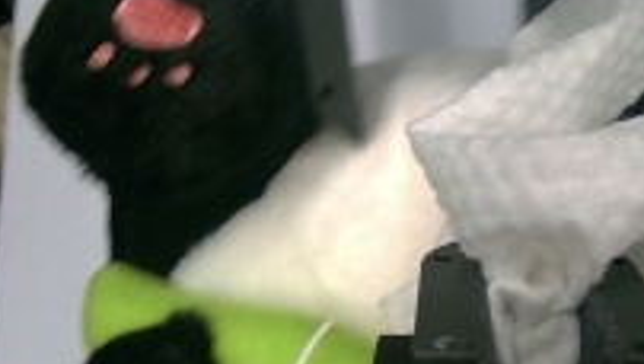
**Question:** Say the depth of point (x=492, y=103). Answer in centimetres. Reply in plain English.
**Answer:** Depth: 8.6 centimetres.

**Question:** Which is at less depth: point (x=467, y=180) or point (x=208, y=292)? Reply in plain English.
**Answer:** Point (x=467, y=180), by the look of it.

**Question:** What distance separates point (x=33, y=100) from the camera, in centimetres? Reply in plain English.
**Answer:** I'd estimate 12.3 centimetres.

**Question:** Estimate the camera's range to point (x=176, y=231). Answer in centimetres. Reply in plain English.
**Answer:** It's about 13.3 centimetres away.

